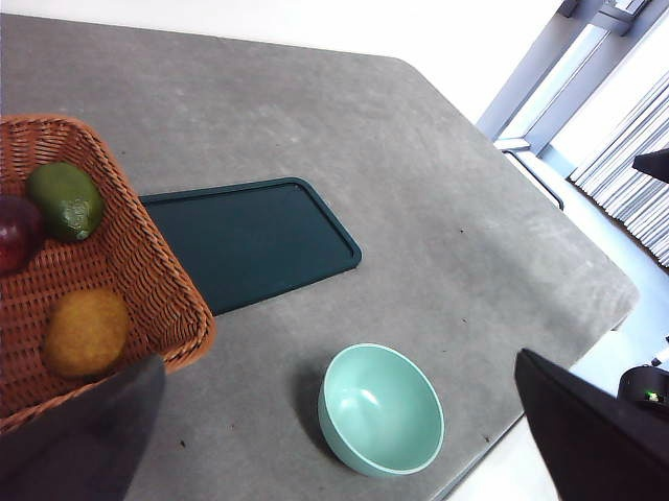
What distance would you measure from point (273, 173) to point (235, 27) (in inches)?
14.89

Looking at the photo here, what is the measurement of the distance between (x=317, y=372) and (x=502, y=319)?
1.057 ft

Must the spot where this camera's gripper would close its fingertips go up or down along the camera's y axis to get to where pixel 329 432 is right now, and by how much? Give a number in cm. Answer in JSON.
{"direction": "down", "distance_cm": 12.4}

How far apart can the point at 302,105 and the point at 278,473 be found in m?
0.624

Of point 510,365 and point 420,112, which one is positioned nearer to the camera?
point 510,365

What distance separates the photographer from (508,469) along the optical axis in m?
0.508

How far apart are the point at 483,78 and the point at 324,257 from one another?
1265 mm

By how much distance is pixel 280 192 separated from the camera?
64.4cm

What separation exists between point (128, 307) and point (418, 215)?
1.565 feet

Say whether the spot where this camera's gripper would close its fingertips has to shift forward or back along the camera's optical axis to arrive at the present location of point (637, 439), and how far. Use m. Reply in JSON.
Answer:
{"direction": "back", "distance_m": 0.044}

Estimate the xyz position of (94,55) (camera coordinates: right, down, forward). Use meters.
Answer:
(-0.347, -0.274, 0.669)

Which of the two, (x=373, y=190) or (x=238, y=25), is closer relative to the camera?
(x=373, y=190)

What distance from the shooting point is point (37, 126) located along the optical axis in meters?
0.459

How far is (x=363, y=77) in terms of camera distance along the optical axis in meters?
1.041

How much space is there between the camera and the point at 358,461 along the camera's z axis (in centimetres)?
39.5

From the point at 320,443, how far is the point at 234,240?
0.243 m

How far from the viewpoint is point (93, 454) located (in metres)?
0.093

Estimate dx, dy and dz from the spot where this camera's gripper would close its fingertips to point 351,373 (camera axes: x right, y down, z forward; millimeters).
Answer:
(8, 92, 347)

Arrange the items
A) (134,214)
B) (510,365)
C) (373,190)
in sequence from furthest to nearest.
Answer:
(373,190), (510,365), (134,214)

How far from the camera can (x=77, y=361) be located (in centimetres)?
34.4

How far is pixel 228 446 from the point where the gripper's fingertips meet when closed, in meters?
0.317

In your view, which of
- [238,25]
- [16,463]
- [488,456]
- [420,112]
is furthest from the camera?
[420,112]

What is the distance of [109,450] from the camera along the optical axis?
9.8 centimetres

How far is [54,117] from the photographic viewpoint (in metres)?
0.466

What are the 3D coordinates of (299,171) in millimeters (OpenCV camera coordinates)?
(-64, -118, 702)

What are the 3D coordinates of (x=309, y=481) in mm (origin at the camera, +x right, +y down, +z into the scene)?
(-28, 197, 407)
